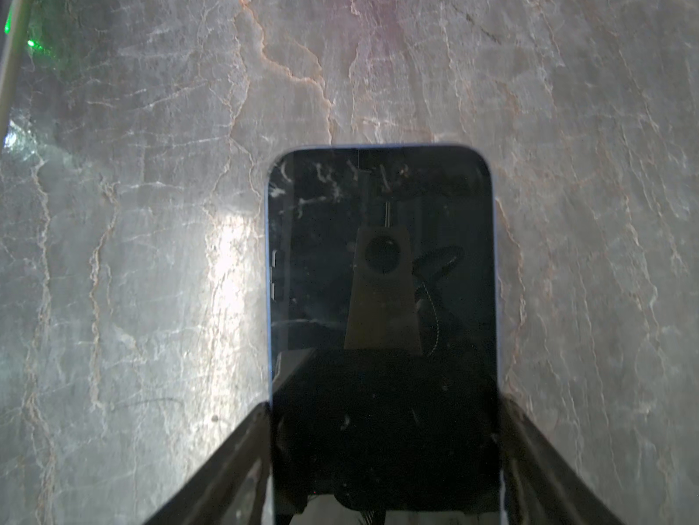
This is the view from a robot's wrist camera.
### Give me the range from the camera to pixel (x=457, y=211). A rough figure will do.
3 inches

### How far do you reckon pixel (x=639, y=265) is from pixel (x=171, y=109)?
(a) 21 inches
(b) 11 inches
(b)

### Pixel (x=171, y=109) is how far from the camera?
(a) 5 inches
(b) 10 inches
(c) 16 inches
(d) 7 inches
(d)

